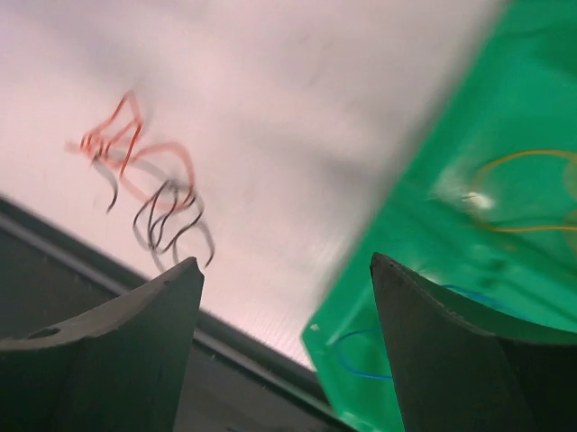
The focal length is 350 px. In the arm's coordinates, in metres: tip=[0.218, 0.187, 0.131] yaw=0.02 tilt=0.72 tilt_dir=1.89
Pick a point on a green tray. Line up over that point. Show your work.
Green tray: at (514, 105)
Going straight down, the gripper lands at: (327, 212)
Error right in the picture ≈ 0.114 m
Error up in the picture ≈ 0.073 m
Picture right, in the arm's axes = (cos(yaw), sin(yaw)) = (cos(0.02), sin(0.02)) = (1.000, 0.020)
Picture up, in the arm's axes = (-sin(yaw), cos(yaw)) = (-0.020, 1.000)
Move = error right × picture right + error up × picture up = 0.114 × (1.000, 0.020) + 0.073 × (-0.020, 1.000) = (0.113, 0.075) m
Goal = tip + move = (0.218, 0.187) + (0.113, 0.075) = (0.331, 0.262) m
Length of the move = √(0.113² + 0.075²) = 0.136 m
Lined up before moving (within 0.02 m)? 0.136 ≥ 0.02, so no
